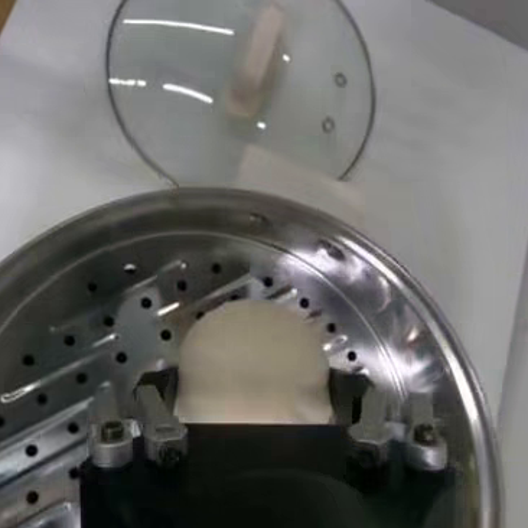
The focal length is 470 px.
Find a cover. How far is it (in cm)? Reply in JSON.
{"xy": [198, 72], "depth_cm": 47.3}
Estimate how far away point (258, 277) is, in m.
0.30
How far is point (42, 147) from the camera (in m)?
0.44
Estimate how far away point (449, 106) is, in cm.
52.8
